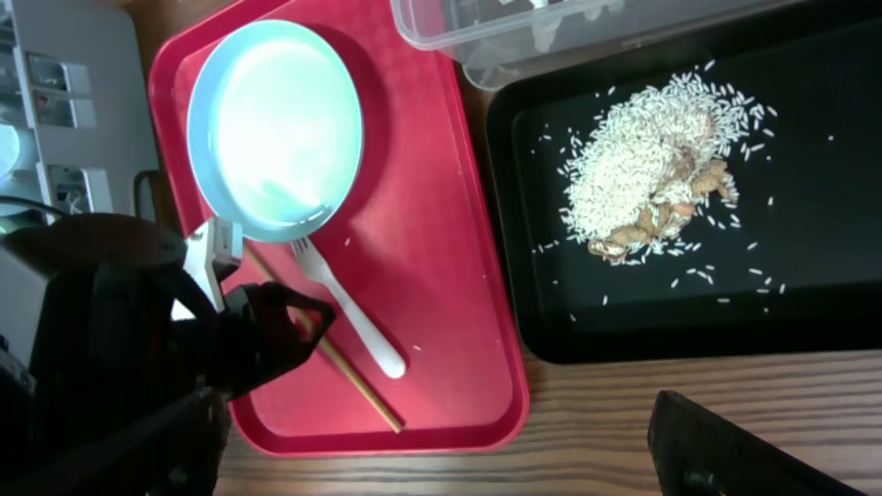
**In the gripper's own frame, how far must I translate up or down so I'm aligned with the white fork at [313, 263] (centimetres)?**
10.5 down

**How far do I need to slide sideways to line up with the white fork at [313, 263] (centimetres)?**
11.0 to the left

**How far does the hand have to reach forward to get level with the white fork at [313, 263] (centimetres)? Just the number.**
27.7

